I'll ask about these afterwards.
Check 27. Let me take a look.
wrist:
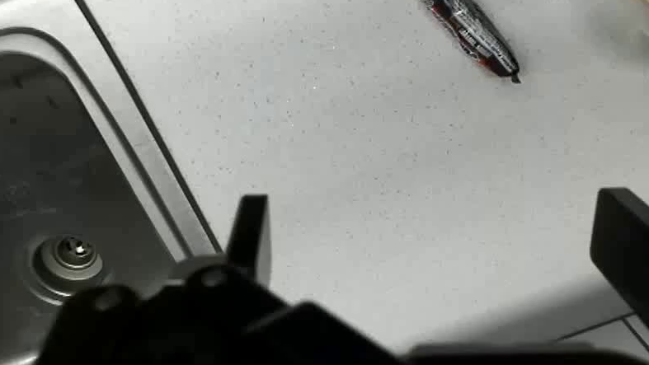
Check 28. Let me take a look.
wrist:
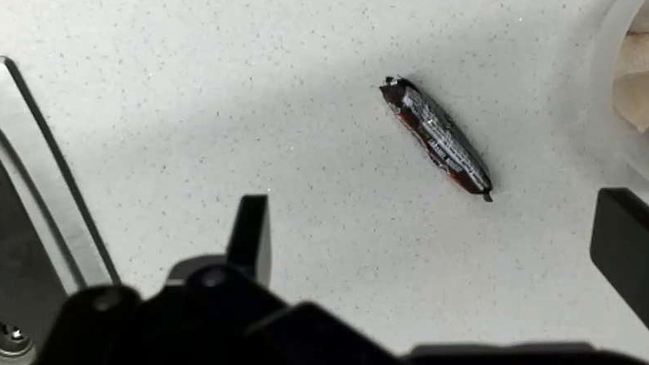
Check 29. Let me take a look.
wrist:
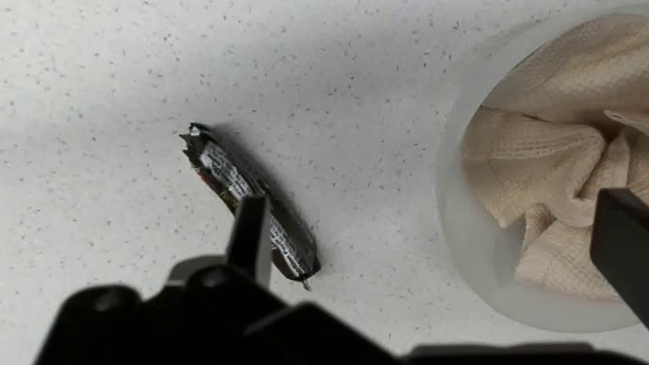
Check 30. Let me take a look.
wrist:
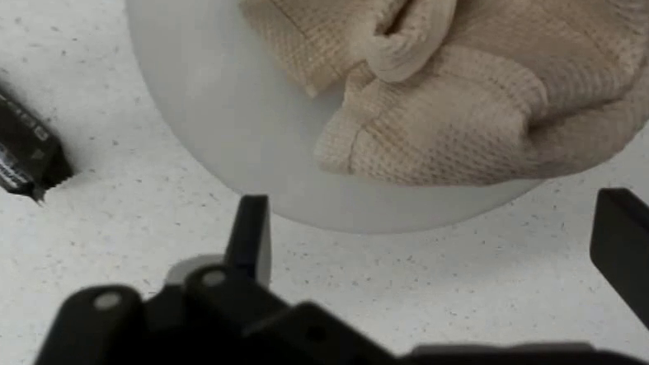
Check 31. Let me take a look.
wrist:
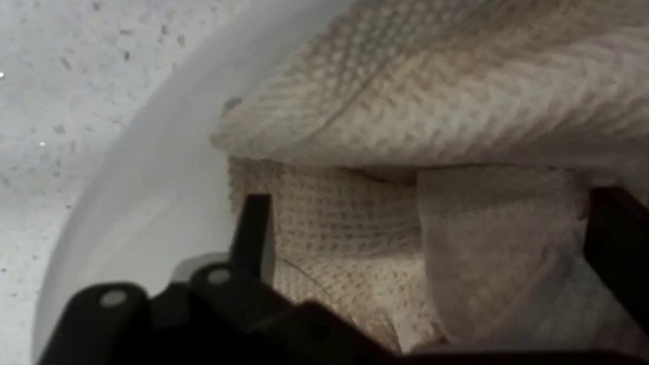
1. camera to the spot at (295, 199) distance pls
Approximately 180 mm.
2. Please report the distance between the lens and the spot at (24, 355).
Approximately 233 mm.
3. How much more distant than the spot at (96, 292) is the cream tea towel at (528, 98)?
Approximately 24 mm.
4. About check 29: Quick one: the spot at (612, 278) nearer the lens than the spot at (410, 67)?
Yes.
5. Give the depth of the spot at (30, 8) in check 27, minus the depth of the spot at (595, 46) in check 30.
284 mm.
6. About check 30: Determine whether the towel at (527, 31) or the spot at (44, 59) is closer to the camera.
The towel at (527, 31).
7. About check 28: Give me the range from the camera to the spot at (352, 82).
Approximately 490 mm.
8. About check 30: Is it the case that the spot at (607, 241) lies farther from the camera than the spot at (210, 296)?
Yes.
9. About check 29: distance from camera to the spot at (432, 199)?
Approximately 426 mm.
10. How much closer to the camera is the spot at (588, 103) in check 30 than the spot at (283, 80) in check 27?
342 mm.
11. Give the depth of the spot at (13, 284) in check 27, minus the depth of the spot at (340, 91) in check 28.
221 mm.
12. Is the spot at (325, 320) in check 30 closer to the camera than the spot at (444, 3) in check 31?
Yes.
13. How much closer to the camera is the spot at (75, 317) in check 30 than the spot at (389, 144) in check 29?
301 mm.
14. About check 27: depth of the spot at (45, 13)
Approximately 496 mm.
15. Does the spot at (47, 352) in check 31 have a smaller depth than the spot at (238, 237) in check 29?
Yes.
